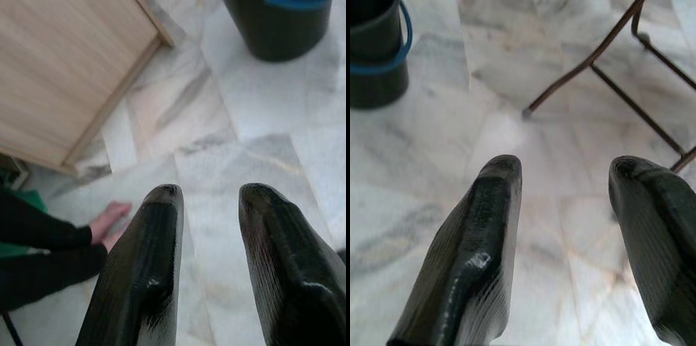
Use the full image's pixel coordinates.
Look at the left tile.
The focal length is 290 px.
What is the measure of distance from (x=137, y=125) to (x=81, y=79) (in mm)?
225

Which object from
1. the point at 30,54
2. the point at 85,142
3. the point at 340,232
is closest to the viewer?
the point at 340,232

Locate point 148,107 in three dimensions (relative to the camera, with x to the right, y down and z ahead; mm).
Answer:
(-83, -223, 1001)

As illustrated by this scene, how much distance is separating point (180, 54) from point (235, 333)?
86.5cm

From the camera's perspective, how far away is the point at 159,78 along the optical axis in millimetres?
1017

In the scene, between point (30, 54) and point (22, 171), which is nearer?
point (30, 54)

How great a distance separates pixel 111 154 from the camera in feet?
3.347

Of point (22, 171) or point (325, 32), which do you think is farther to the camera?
point (22, 171)

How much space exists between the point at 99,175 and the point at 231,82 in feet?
1.747

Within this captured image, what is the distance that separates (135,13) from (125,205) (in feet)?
1.901

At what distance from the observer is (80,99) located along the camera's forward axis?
916 millimetres

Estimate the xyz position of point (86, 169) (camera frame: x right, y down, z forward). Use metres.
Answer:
(-0.306, -0.012, 1.053)

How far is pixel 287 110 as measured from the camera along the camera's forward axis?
781 millimetres

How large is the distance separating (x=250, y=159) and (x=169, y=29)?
23.56 inches

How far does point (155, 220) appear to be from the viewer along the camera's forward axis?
7.0 cm

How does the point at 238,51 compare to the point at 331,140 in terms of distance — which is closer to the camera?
the point at 331,140

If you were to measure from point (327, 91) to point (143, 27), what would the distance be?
0.579m

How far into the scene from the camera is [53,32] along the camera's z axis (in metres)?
0.757

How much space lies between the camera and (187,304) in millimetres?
764

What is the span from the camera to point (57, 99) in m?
0.869

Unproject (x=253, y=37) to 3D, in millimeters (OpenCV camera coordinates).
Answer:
(214, -363, 764)

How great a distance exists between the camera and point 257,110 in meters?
0.823

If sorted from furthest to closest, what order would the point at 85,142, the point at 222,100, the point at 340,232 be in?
the point at 85,142
the point at 222,100
the point at 340,232
